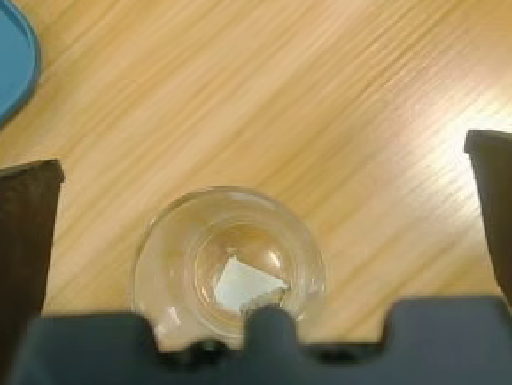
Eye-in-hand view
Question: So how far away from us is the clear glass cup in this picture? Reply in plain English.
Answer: The z-distance from the camera to the clear glass cup is 27 centimeters.

